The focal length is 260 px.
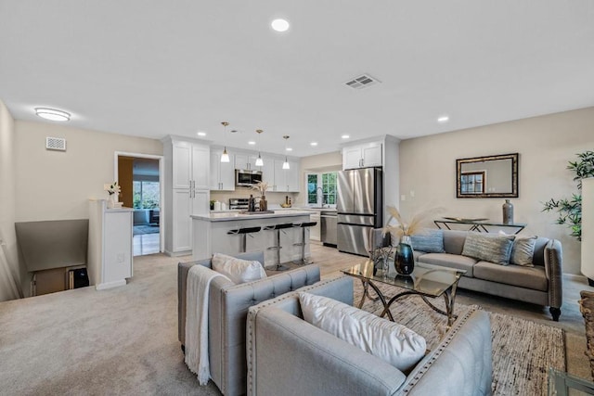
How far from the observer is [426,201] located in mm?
5359

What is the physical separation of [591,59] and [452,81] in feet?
3.70

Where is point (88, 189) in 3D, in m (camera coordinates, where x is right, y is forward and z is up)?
(-3.90, 4.86, 0.16)

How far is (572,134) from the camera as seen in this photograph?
3814 mm

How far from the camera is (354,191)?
18.7 feet

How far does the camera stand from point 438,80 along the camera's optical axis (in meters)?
2.82

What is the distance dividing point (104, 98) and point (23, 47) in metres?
1.14

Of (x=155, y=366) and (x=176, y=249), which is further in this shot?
(x=176, y=249)

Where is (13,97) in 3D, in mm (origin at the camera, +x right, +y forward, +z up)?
(-3577, 3277, 1265)

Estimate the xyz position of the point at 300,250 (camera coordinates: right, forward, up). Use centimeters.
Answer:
(6, 503, -102)

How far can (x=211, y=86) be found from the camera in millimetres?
2984

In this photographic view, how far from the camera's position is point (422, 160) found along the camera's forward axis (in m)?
5.44

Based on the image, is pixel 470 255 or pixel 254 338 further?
pixel 470 255

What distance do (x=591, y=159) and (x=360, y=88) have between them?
3.46 meters

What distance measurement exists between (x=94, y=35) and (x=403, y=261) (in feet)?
10.7

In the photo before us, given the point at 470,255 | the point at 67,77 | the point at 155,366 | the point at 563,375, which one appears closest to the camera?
the point at 563,375

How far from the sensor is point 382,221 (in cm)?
550

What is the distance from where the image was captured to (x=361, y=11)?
5.90ft

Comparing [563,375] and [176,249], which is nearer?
[563,375]

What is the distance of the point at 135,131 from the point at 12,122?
1651mm

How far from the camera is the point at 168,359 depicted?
2.01 metres

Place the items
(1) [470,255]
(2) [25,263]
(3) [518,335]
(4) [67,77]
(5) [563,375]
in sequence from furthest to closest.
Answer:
1. (2) [25,263]
2. (1) [470,255]
3. (4) [67,77]
4. (3) [518,335]
5. (5) [563,375]

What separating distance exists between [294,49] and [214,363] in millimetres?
2462
